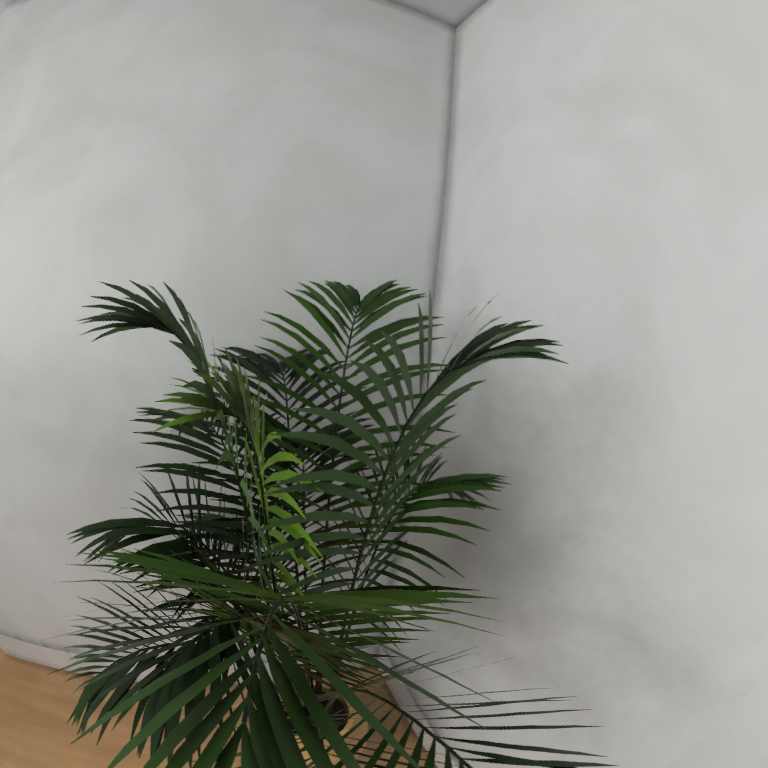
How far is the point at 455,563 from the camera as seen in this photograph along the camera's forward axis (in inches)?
29.47

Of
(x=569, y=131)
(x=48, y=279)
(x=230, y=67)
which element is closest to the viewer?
(x=569, y=131)

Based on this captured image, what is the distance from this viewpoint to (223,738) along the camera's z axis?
0.310 feet

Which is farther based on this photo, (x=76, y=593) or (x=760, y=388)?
(x=76, y=593)

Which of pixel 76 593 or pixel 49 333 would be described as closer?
pixel 49 333

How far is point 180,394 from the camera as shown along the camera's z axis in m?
0.325

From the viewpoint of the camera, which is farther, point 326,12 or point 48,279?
point 326,12

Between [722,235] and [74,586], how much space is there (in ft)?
5.281

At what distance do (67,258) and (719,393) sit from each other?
1182 mm

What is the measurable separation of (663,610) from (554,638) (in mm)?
229

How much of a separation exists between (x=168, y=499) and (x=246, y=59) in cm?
114.5

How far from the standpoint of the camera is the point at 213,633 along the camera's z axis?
0.239m

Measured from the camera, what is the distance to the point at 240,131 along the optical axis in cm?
61.6

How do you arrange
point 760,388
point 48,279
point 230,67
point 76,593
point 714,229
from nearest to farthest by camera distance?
point 760,388 < point 714,229 < point 48,279 < point 230,67 < point 76,593

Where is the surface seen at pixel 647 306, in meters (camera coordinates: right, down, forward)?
(0.362, -0.106, 0.372)

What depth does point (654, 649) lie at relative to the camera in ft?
0.912

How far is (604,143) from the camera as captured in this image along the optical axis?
39.3 centimetres

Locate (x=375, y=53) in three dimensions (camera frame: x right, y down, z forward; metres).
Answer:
(-0.024, -0.949, 0.674)

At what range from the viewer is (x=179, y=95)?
1.724ft

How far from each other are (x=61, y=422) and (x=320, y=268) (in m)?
0.749

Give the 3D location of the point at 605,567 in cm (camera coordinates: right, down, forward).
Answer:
(33.4, 27.7, 39.8)

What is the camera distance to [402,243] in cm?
83.3

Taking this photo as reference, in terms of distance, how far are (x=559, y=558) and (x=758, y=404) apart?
15.53 inches
